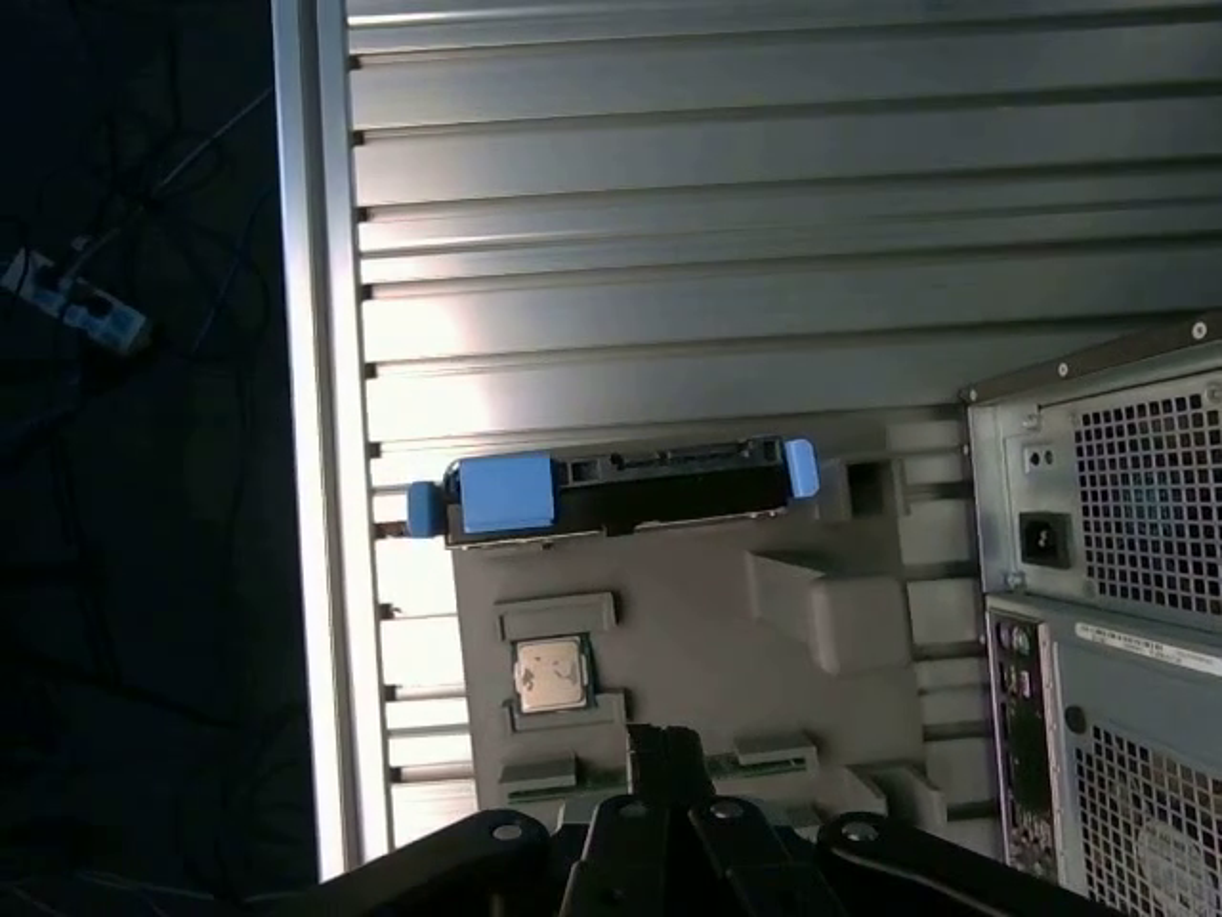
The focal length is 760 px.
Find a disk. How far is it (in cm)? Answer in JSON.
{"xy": [631, 490], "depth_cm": 22.0}
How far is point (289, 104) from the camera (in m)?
0.378
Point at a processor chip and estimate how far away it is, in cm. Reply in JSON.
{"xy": [550, 675], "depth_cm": 35.4}
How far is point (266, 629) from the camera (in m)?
1.172
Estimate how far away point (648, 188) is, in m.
0.382
